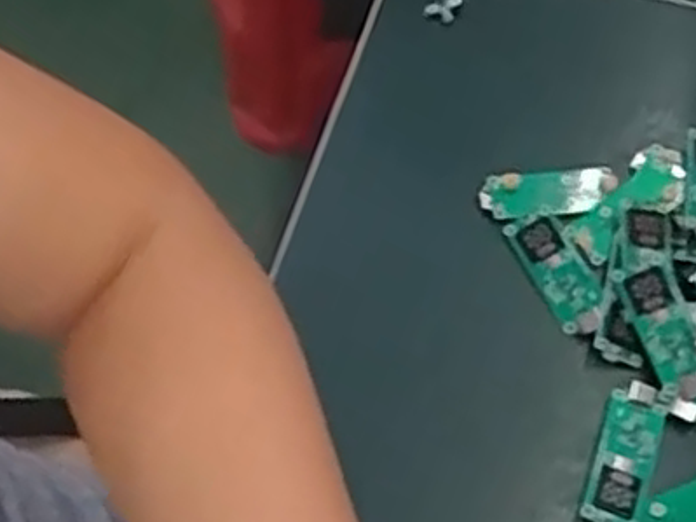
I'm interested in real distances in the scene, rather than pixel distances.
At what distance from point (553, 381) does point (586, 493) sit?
0.044 meters

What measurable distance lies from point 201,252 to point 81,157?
4.6 centimetres

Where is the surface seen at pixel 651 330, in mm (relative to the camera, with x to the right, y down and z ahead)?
(106, 24, 387)

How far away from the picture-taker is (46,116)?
1.043 feet

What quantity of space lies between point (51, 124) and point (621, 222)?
21.0cm

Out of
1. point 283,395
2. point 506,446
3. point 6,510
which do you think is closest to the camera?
point 283,395

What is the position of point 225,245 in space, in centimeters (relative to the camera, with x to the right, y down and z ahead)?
(-3.8, -0.5, 34.6)

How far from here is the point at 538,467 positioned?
14.82 inches

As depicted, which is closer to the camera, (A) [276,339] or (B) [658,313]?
(A) [276,339]

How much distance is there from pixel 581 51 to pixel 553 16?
0.065 ft

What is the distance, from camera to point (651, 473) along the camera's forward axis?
0.367 meters

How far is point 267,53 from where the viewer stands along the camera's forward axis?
4.138 feet

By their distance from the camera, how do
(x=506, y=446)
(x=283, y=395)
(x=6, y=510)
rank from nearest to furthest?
(x=283, y=395) < (x=506, y=446) < (x=6, y=510)

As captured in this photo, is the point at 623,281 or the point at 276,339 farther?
the point at 623,281

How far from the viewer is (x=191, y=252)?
0.334m

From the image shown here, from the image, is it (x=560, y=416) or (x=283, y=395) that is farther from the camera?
(x=560, y=416)

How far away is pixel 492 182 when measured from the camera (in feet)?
1.390

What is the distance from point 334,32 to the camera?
3.792 ft

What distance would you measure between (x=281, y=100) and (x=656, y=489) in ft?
3.230

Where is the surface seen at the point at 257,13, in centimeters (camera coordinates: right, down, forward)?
(-10.1, -27.7, 123.2)

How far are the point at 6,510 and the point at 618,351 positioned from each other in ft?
0.934

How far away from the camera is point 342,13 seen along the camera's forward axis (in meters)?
1.122

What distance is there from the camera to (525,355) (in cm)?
40.9
